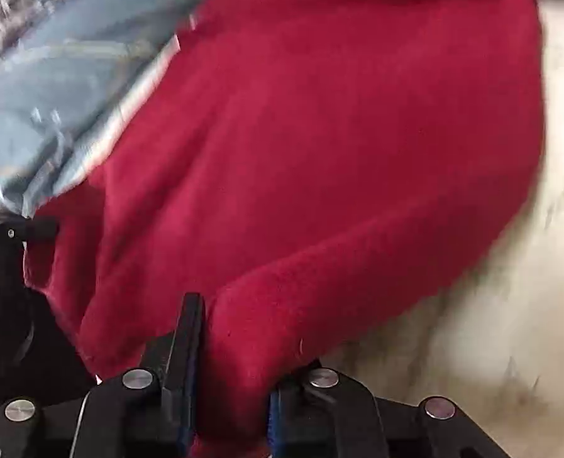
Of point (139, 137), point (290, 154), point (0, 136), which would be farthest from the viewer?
point (0, 136)

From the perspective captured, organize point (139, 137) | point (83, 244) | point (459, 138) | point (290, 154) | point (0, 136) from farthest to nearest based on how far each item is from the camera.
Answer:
point (0, 136) > point (139, 137) > point (83, 244) > point (290, 154) > point (459, 138)

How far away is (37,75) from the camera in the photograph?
436 millimetres

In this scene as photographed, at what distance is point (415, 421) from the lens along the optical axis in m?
0.072

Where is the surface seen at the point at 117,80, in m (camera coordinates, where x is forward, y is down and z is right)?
(0.440, -0.193, -0.209)

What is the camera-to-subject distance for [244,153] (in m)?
0.224

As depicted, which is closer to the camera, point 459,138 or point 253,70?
point 459,138

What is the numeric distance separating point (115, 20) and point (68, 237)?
1.244 ft

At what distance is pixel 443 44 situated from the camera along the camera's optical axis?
19.4 cm

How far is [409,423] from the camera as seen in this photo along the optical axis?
72 millimetres

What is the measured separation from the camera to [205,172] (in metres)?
0.235

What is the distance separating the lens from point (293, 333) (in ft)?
0.306

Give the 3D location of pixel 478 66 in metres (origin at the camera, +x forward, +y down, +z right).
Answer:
(0.174, -0.082, 0.108)

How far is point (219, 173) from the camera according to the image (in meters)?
0.228

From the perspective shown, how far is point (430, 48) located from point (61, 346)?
1.348 feet

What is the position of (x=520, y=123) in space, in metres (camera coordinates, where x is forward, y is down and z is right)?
(0.147, -0.045, 0.111)

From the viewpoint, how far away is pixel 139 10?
0.467 metres

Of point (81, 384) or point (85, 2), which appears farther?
point (85, 2)

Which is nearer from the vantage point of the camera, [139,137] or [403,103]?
[403,103]

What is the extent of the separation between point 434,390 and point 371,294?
7.5cm

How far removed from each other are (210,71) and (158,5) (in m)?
0.287

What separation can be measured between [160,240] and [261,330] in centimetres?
15.2

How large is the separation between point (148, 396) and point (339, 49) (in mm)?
231
